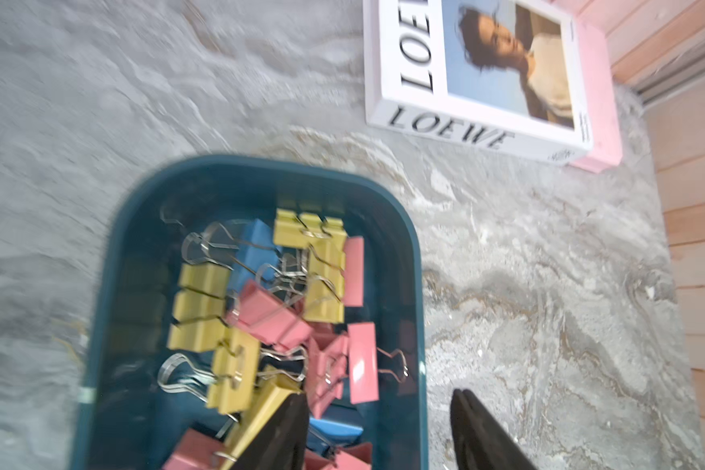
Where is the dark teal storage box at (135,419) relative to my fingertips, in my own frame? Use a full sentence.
Reaching the dark teal storage box means the fingers travel 0.131 meters left, 0.055 meters down and 0.028 meters forward.

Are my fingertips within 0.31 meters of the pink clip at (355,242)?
Yes.

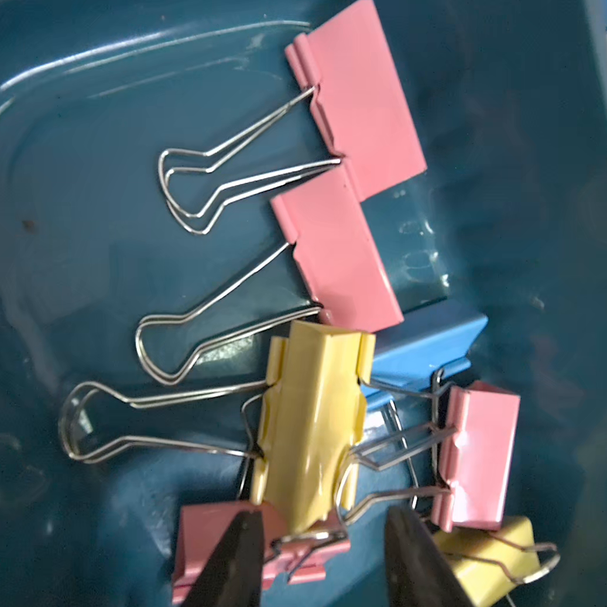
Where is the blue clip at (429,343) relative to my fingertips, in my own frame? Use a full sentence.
Reaching the blue clip at (429,343) means the fingers travel 0.036 meters right, 0.014 meters up and 0.053 meters forward.

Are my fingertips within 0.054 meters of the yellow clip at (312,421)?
Yes.

